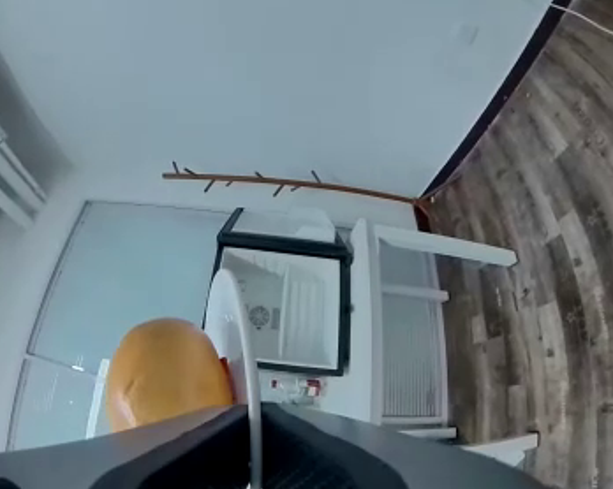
Input: Along the viewing direction, how far away is point column 134, row 153? (in millimetres) Number only.
Output: 1406
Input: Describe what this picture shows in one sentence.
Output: A sideways wrist-camera view of a room shows dark gripper fingers by a thin white disc and an orange rounded object, with a dark-framed white appliance, a white table, a wooden coat stand and a wood-look floor beyond.
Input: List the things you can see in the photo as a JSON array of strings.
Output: ["orange rounded object", "white plate-like disc seen edge-on", "dark gripper fingers", "white box-like appliance with a dark frame", "white table or shelf unit", "wooden coat stand with pegs", "wood-look floor", "white wall", "dark baseboard", "window or glass panel", "white cable"]
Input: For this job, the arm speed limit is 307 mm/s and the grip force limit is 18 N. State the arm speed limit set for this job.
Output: The arm speed limit is 307 mm/s.
Input: Does the camera see point column 85, row 357 from a shorter distance than point column 143, row 131?
Output: Yes.
Input: Given point column 171, row 99 and the point at column 166, row 373, return the one closer to the camera.
Output: point at column 166, row 373
